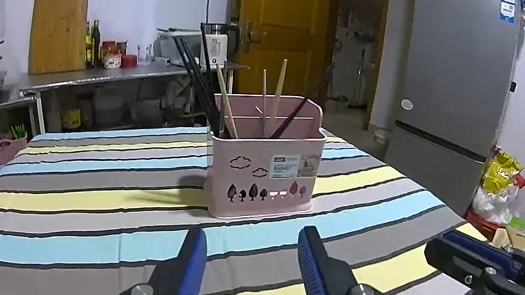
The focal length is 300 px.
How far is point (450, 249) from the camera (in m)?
0.140
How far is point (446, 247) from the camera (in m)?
0.142
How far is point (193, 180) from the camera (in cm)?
45.1
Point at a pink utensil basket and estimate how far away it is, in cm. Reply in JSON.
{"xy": [255, 175], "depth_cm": 36.9}
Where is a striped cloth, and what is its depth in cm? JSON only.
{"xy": [78, 219], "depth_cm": 32.8}
